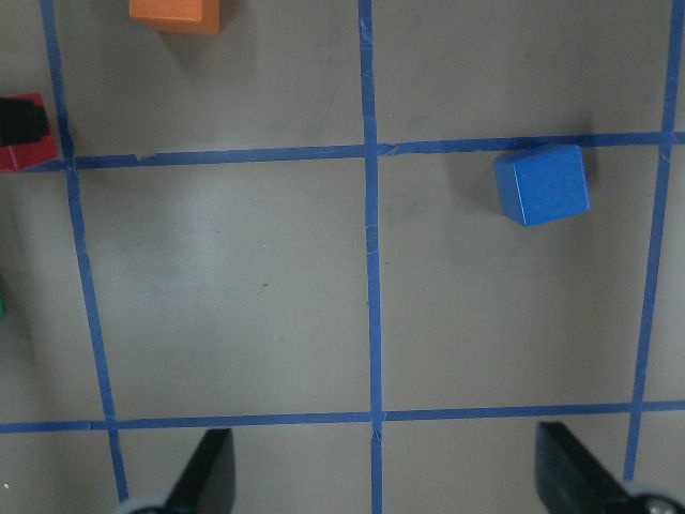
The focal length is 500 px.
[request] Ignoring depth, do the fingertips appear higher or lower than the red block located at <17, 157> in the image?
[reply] lower
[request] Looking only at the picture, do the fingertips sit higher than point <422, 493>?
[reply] yes
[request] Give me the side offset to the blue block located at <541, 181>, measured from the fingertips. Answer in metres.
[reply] 0.127 to the right
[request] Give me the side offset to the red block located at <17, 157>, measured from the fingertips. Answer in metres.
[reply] 0.245 to the left
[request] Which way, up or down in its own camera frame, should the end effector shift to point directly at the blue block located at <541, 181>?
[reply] up
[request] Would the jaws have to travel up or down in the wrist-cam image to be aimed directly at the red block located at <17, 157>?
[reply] up
